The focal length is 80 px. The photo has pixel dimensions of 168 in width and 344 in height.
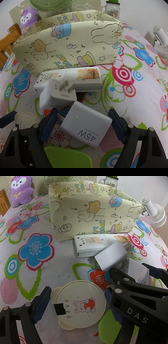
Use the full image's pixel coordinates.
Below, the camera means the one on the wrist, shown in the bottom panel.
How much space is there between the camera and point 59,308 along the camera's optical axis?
9.4cm

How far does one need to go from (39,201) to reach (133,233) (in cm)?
40.1

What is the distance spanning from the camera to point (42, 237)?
0.17 metres

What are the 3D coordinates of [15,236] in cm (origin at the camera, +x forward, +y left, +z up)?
(16.6, 18.3, 6.8)

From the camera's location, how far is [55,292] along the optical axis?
0.10m

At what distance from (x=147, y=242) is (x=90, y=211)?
0.726ft

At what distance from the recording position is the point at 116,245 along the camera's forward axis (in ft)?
0.36

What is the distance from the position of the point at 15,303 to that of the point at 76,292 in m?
0.12

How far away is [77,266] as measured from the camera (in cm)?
14.6

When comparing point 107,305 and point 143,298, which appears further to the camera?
point 107,305

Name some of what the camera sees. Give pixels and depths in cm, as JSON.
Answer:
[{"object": "round cream box", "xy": [80, 304], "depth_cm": 10.2}, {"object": "tablecloth", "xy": [35, 265], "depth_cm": 13.8}]

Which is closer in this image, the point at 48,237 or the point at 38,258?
the point at 38,258

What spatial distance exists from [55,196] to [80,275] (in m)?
0.13

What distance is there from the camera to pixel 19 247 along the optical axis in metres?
0.15

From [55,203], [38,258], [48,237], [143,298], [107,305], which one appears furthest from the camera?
[48,237]

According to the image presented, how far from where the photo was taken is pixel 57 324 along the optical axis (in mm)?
97

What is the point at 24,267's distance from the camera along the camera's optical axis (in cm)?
13.3

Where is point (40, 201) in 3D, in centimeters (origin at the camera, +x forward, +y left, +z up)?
(27.5, 19.1, 27.3)
